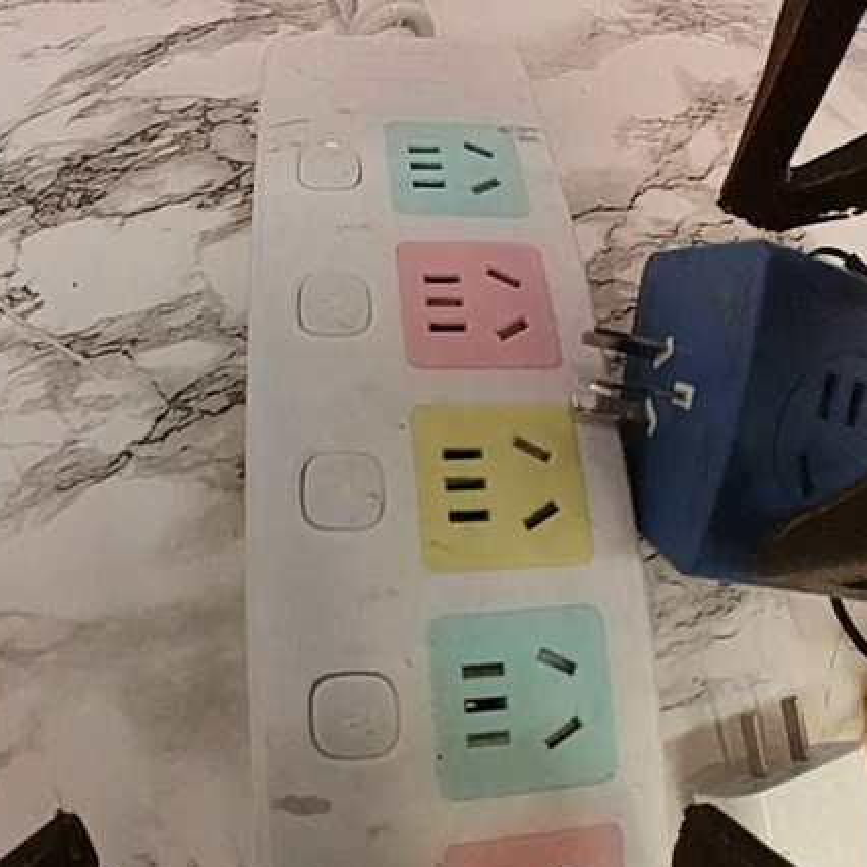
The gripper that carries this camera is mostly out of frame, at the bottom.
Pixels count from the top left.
The white charger at pixel <806, 804> sits on which side of the fingers, left or right?
right

How far to go forward till I'm level with the white power strip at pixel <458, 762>? A rough figure will do.
approx. 2 centimetres

Is the white power strip on the left or right of the gripper as seen in the photo?
right

Starting from the current fingertip position, how should the arm move in the gripper frame to reach the blue cube plug? A rough figure will do.
right: 7 centimetres, up: 7 centimetres and forward: 4 centimetres

